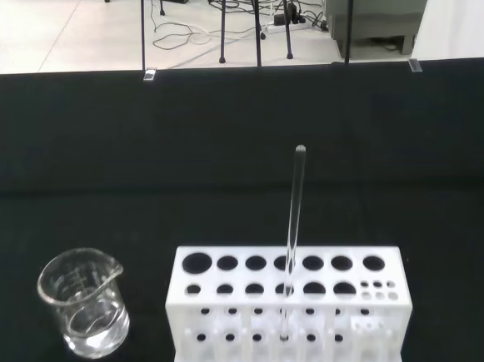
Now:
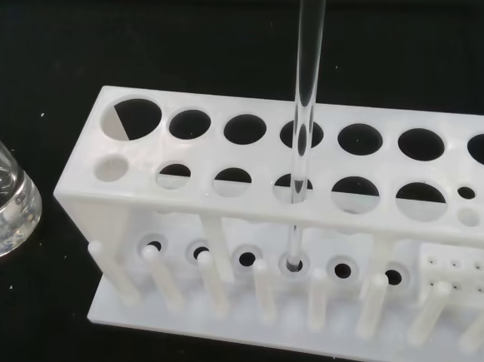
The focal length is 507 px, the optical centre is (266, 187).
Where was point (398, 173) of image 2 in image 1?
[332, 278]
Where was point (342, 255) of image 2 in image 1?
[310, 328]
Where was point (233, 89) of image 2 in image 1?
[231, 239]
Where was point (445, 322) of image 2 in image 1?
[368, 357]
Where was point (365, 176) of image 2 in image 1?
[317, 281]
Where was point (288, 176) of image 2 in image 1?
[282, 285]
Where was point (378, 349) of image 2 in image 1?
out of view
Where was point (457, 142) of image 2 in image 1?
[358, 261]
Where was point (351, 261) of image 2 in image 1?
[314, 331]
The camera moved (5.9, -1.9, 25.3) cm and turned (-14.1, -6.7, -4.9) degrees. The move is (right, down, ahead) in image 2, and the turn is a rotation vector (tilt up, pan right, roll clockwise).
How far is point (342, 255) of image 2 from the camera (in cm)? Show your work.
Same point in image 1: (310, 328)
Lens distortion: small
Corrected for the turn = (310, 328) rotated by (14.1, 6.7, 4.9) degrees = (361, 207)
Shift in y = 207 - 255 = -48 px
Pixels from centre = 207 - 187 = 20 px
Depth = (focal length × move down - pixels from centre × move ahead) / shift = (507 × (-1.9) - 20 × 25.3) / (-48) = (-963.3 - 506) / (-48) = -1469.3 / (-48) = 30.6 cm
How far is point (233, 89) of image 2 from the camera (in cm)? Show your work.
Same point in image 1: (231, 239)
Lens distortion: small
Corrected for the turn = (231, 239) rotated by (14.1, 6.7, 4.9) degrees = (292, 113)
Shift in x = 292 - 233 = 59 px
Pixels from centre = 292 - 266 = 26 px
Depth = (focal length × move right - pixels from centre × move ahead) / shift = (507 × 5.9 - 26 × 25.3) / 59 = (2991.3 - 657.8) / 59 = 2333.5 / 59 = 39.6 cm
